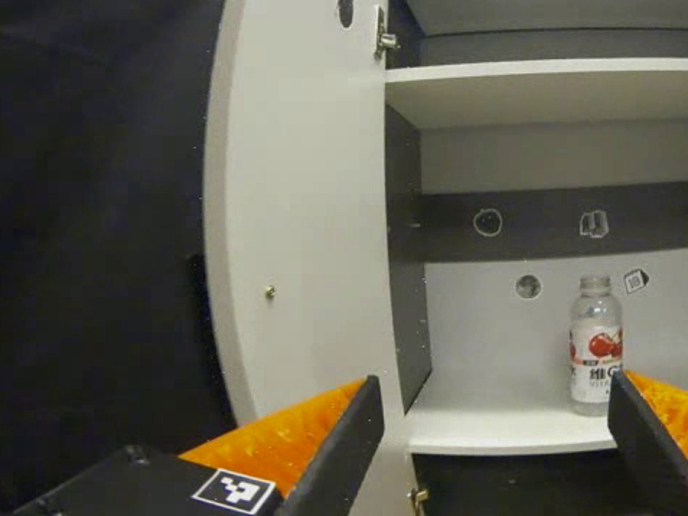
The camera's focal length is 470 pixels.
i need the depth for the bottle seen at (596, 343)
43.5 cm.
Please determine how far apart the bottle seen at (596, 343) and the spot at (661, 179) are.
32.2 cm.
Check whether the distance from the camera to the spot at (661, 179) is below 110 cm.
Yes.
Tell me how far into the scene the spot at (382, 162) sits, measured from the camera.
42.2 cm.
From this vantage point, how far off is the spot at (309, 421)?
13.7 cm.
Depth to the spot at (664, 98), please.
40.7 cm.
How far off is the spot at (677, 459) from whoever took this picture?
8.0 cm.
